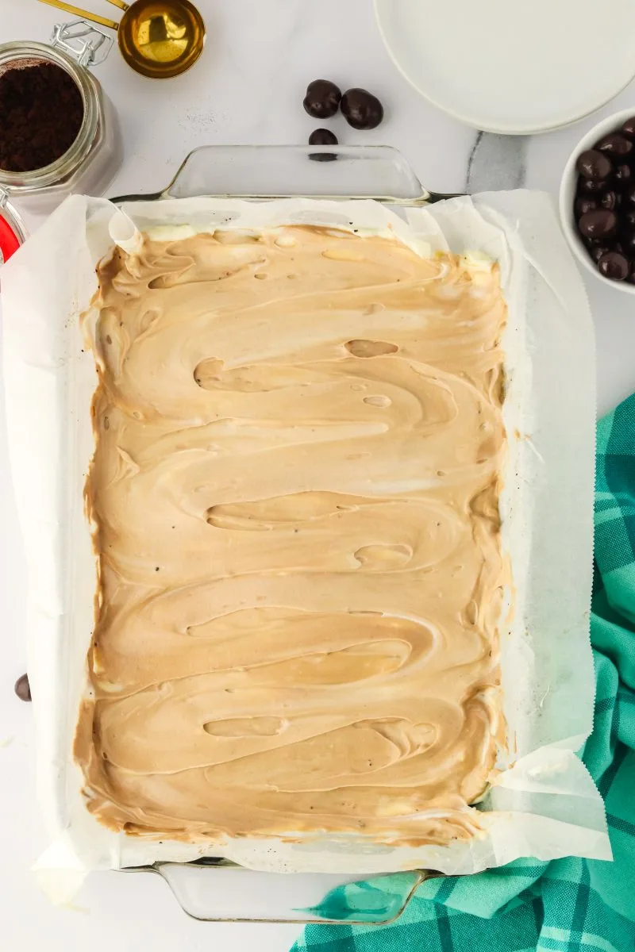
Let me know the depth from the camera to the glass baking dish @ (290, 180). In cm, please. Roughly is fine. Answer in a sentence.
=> Looking through the camera, the glass baking dish @ (290, 180) is about 67 centimetres away.
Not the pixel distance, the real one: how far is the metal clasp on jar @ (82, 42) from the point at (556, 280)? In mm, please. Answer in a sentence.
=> The metal clasp on jar @ (82, 42) and the point at (556, 280) are 267 millimetres apart.
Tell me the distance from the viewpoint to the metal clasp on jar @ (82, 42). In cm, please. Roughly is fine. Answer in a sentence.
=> From where the picture was taken, the metal clasp on jar @ (82, 42) is about 68 centimetres away.
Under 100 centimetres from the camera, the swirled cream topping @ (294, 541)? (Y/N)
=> Y
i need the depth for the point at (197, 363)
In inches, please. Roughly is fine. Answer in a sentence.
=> Seen from the camera, the point at (197, 363) lies at a depth of 26 inches.
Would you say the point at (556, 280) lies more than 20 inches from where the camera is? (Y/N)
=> Y
